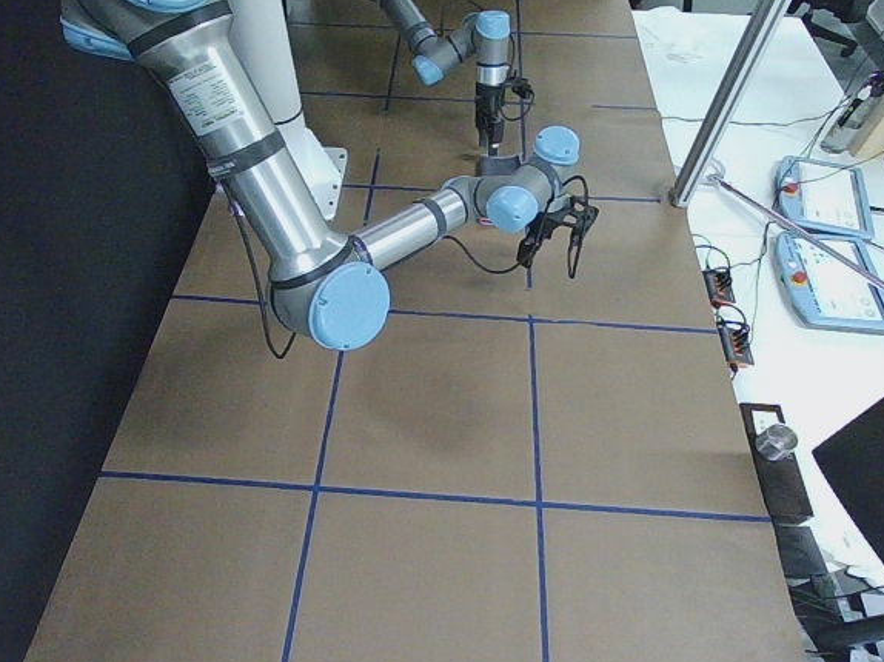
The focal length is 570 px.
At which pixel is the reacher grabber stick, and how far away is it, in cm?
(715, 173), 165.5 cm
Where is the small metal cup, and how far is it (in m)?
(778, 442), 1.084 m
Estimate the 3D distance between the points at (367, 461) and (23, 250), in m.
0.663
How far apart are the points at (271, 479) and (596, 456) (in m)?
0.598
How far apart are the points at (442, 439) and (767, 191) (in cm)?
124.7
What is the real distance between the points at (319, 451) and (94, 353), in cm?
51.4
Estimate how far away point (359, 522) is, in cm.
98.7
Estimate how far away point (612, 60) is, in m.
1.831
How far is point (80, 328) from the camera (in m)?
1.092
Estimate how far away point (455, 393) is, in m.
1.131
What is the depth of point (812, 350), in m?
1.313
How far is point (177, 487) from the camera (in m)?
1.025
